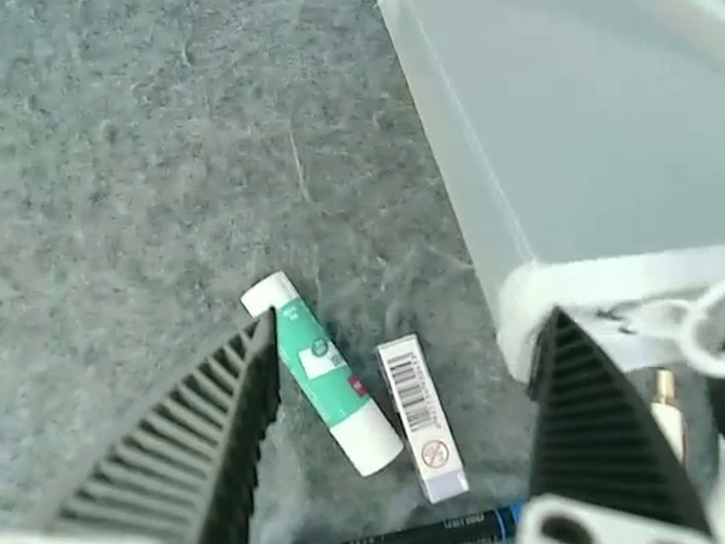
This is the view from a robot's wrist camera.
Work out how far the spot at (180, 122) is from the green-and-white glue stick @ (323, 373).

It's about 12 cm.

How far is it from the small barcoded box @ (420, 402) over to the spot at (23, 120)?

It comes to 20 cm.

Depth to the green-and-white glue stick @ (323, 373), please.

Around 24 cm.

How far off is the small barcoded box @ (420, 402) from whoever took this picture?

The depth is 24 cm.

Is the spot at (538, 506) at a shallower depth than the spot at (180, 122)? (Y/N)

Y.

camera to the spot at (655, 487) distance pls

I'd say 8 cm.

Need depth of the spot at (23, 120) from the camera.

Approximately 26 cm.

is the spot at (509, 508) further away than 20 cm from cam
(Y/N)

Y.

